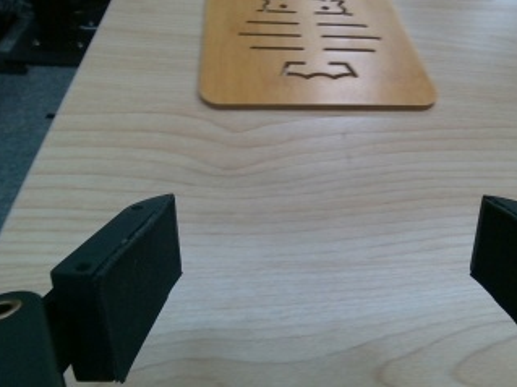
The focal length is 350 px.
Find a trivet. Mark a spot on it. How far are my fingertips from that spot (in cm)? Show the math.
Where the fingertips would meet: at (325, 216), depth: about 11.4 cm
Trivet: at (316, 54), depth: about 22.4 cm
Ahead = object depth - fingertip depth = 22.4 - 11.4 = 11.0 cm
Right of the fingertips: about 0.4 cm
Down from the fingertips: about -9.6 cm
Straight-line distance = sqrt(ahead^2 + right^2 + down^2) = sqrt(11.0^2 + 0.4^2 + (-9.6)^2) = 14.6 cm
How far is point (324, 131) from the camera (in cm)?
19.0
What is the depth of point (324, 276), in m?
0.14
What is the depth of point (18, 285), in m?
0.13
